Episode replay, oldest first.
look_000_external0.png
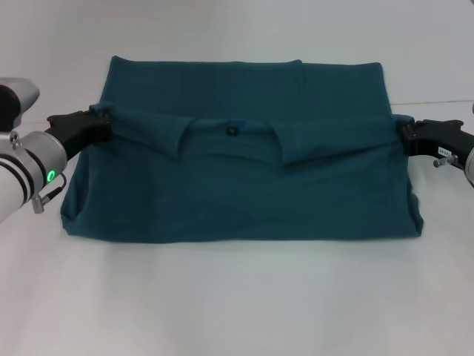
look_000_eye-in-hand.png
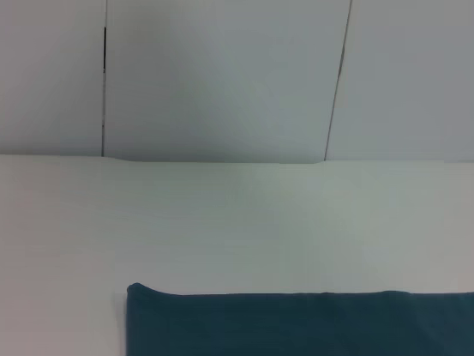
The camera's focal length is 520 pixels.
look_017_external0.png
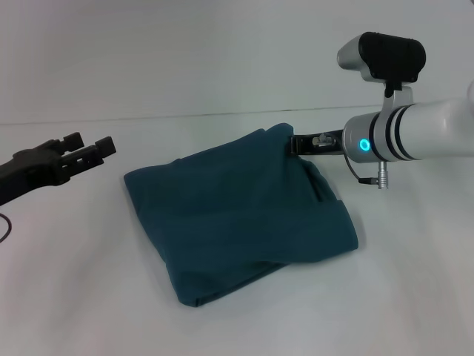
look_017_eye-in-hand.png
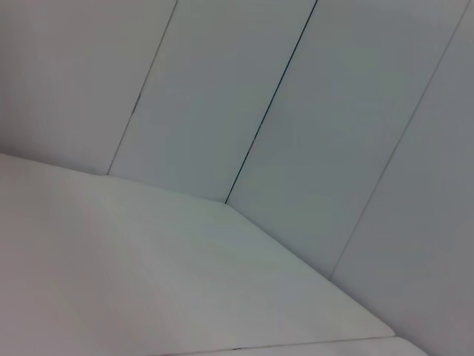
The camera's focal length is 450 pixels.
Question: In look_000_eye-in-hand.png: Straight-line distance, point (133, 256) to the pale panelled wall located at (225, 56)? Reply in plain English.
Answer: Roughly 16.8 inches.

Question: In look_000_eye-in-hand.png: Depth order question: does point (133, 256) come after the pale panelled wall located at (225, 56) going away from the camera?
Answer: nope

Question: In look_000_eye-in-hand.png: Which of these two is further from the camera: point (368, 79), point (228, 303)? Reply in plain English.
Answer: Point (368, 79), by depth.

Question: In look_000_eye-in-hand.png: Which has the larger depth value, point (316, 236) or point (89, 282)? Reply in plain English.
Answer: It's point (316, 236).

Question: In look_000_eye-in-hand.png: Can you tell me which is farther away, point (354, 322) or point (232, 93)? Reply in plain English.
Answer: Point (232, 93) is the more distant one.

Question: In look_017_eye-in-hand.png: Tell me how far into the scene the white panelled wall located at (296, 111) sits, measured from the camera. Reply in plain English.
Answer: 47.4 inches.

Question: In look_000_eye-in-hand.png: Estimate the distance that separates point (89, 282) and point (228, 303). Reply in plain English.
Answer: ~5.2 inches

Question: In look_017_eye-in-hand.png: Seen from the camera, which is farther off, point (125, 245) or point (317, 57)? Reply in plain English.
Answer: Point (317, 57) lies farther out.

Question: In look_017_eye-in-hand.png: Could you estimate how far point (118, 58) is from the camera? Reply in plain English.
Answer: Depth: 37.4 inches.

